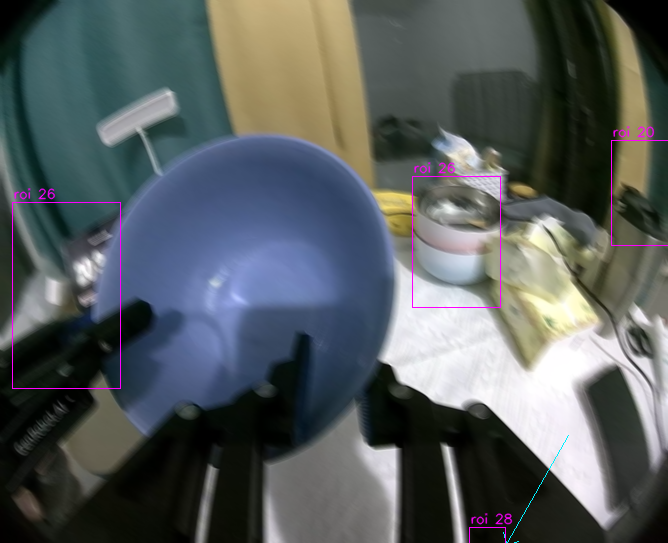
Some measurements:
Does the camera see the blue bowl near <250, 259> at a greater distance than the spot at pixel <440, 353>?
no
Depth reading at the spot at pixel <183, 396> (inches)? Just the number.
4.9
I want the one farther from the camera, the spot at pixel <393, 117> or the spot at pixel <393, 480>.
spot at pixel <393, 117>
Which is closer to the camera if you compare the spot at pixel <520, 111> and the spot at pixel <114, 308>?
spot at pixel <114, 308>
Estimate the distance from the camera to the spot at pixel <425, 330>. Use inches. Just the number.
10.5
